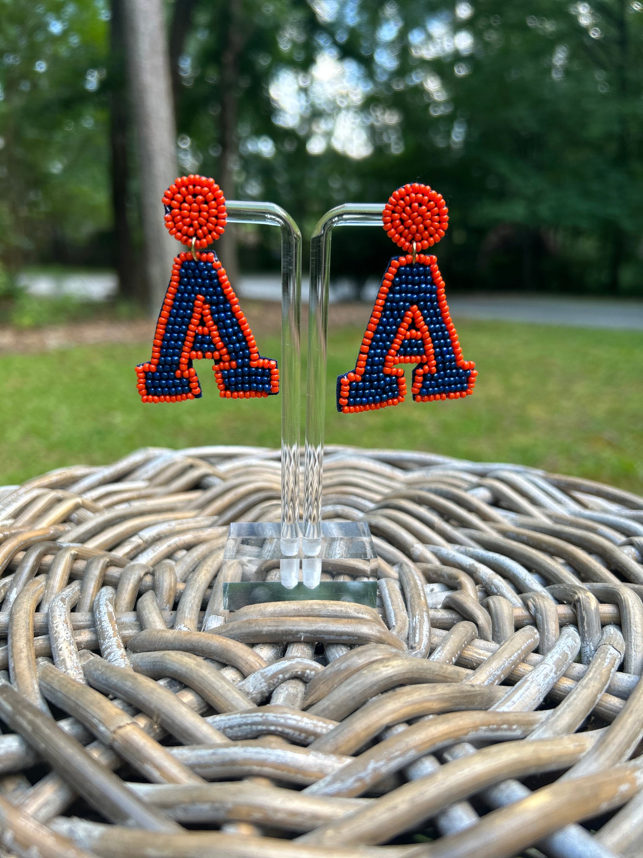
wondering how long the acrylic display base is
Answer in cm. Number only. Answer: 5
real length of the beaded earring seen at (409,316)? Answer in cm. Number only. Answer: 7
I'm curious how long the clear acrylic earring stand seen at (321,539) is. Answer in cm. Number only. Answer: 12
